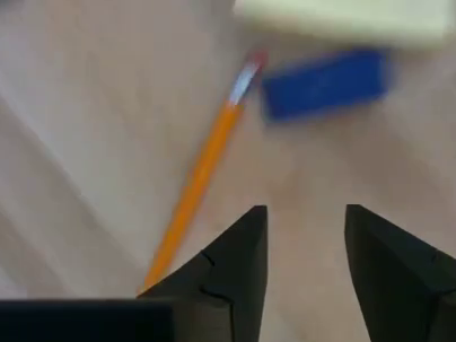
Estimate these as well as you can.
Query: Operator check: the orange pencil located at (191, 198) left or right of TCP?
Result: left
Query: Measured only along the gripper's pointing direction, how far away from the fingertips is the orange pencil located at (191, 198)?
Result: 50 millimetres
